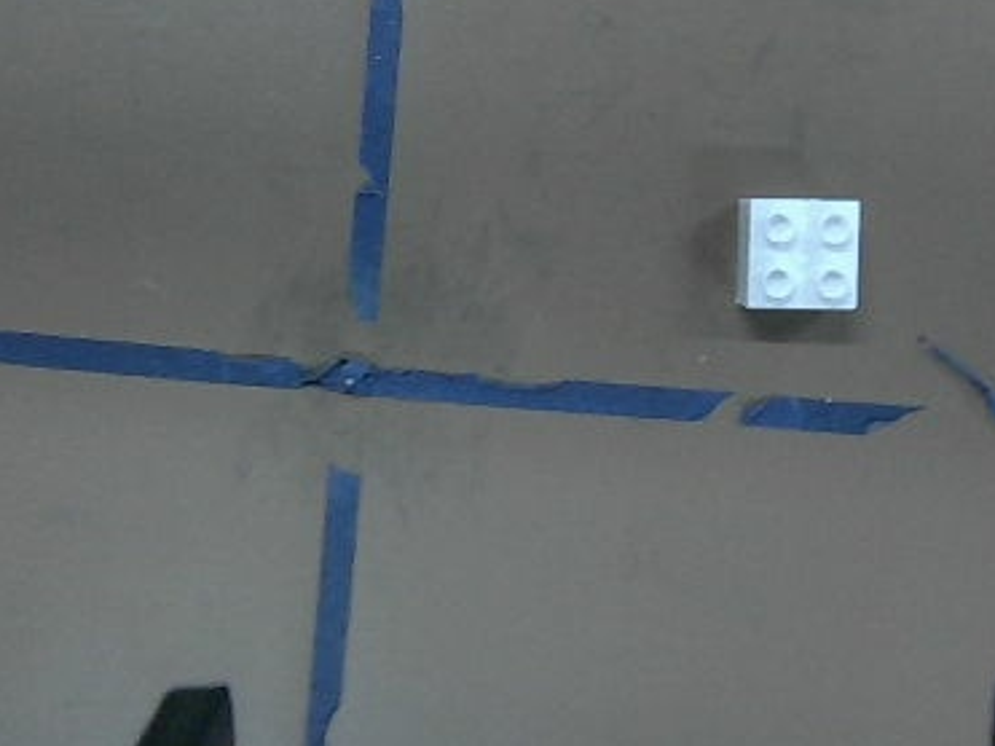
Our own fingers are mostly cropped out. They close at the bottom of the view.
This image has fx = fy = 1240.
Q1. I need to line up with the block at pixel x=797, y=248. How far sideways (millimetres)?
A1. right 69 mm

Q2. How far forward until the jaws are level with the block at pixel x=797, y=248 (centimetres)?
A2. 20.2 cm

